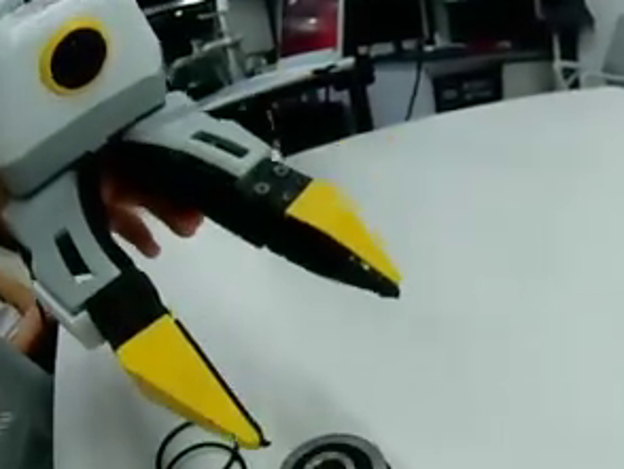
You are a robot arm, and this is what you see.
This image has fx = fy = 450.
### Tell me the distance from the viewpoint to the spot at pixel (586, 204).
0.310 m

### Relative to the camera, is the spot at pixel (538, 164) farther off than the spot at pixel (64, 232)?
yes

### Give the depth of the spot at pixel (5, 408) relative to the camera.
0.227 m

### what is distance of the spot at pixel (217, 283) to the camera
0.329 m

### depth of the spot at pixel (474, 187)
0.380 m

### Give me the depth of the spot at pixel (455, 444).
0.158 m

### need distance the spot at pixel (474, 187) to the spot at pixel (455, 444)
0.270 m

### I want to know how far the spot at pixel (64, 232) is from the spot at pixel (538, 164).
0.412 m

